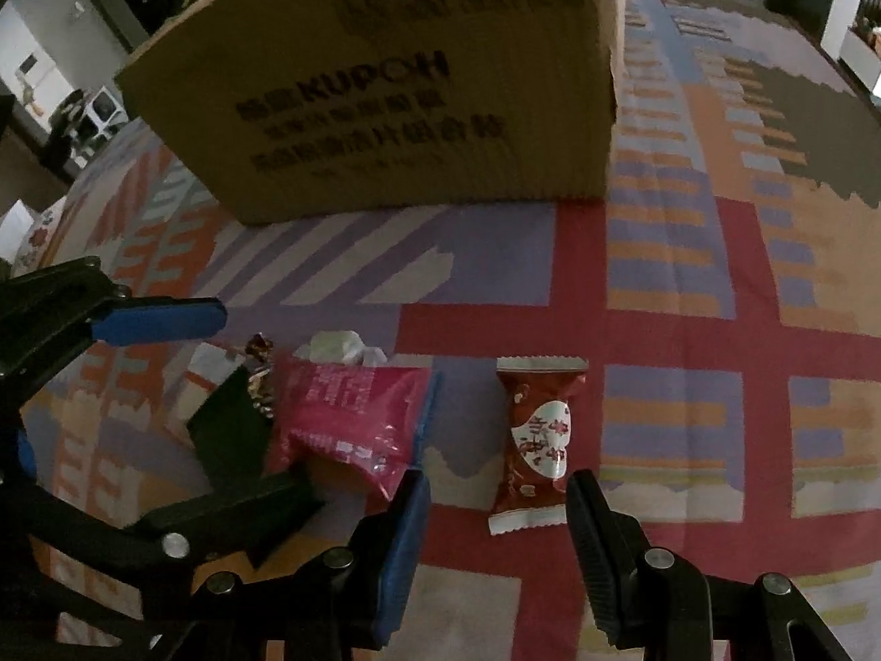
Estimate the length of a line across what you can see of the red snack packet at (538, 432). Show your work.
Physical size ≈ 6.4 cm
Edge pixels: (534, 526), (542, 356)
Apparent size = √((542 − 534)² + (526 − 356)²) = 170 px
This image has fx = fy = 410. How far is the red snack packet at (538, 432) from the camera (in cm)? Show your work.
Distance from the camera = focal length × physical size / apparent size = 410 × 6.4 / 170 = 15.4 cm
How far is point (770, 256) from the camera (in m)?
0.171
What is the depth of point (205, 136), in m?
0.145
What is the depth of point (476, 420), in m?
0.166
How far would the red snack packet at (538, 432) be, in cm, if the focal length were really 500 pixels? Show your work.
Distance from the camera = focal length × physical size / apparent size = 500 × 6.4 / 170 = 18.8 cm
